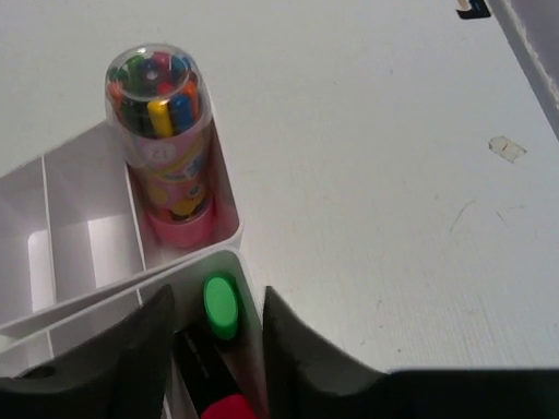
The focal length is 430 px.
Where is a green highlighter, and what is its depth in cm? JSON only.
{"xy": [219, 294], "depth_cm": 20.5}
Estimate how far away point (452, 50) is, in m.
0.411
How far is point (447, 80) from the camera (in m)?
0.398
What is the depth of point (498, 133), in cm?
37.7
